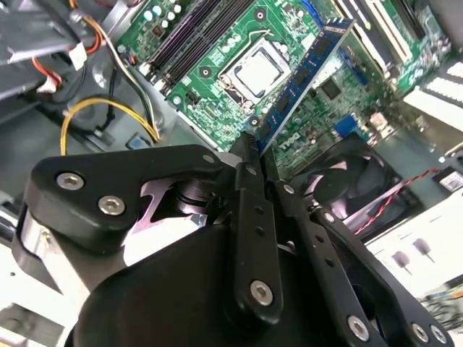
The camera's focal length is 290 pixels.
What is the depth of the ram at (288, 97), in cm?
14.6
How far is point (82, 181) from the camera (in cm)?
7.6
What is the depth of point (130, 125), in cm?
33.2
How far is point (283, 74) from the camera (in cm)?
29.0
